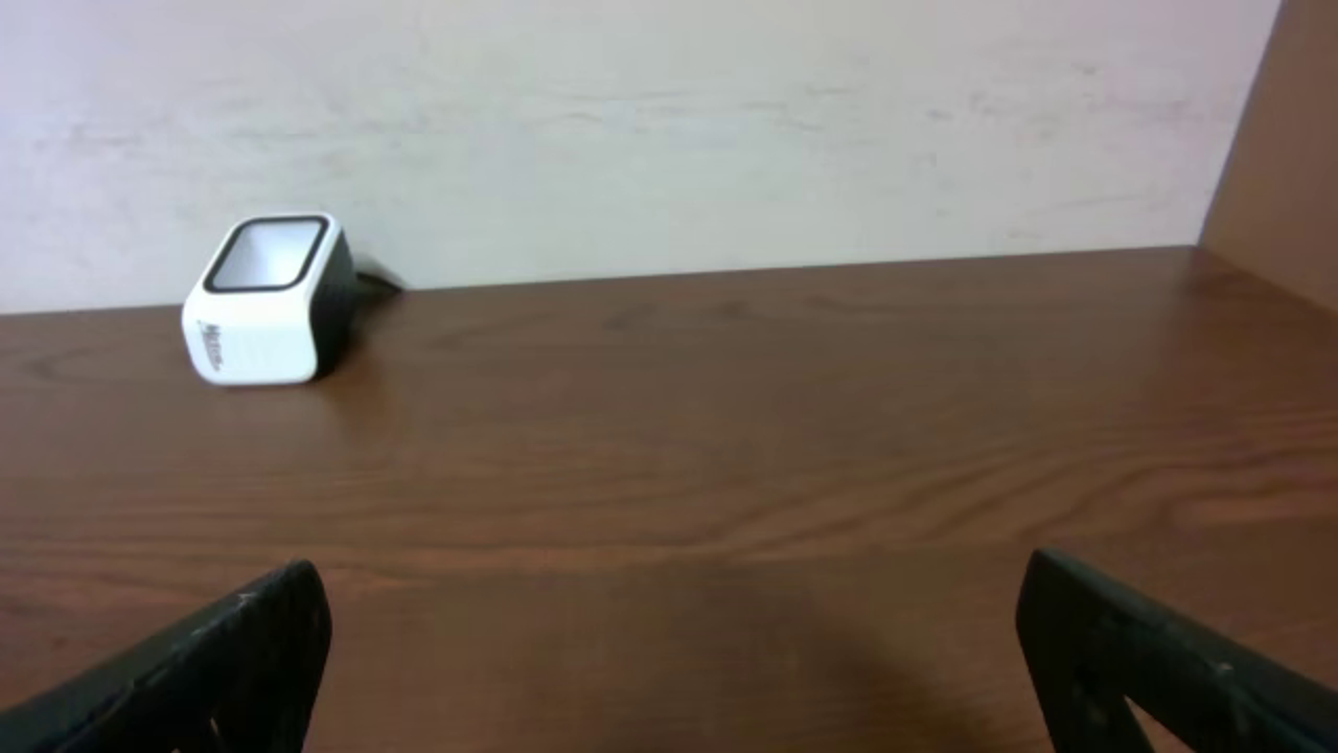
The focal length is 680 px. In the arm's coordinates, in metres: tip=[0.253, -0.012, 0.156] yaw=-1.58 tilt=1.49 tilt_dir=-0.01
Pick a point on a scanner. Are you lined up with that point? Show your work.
Scanner: pixel (264, 298)
Going straight down, the gripper lands: below the image
Error right in the image ≈ -0.268 m
Error up in the image ≈ 0.346 m
Image right, in the arm's axes = (cos(yaw), sin(yaw)) = (cos(-1.58), sin(-1.58)) = (-0.009, -1.000)
Image up, in the arm's axes = (-sin(yaw), cos(yaw)) = (1.000, -0.009)
Move = error right · image right + error up · image up = -0.268 · (-0.009, -1.000) + 0.346 · (1.000, -0.009) = (0.348, 0.265) m
Target = tip + move = (0.253, -0.012) + (0.348, 0.265) = (0.601, 0.253) m
Distance to move = √(0.348² + 0.265²) = 0.437 m
Lined up (within 0.02 m)? 0.437 ≥ 0.02, so no
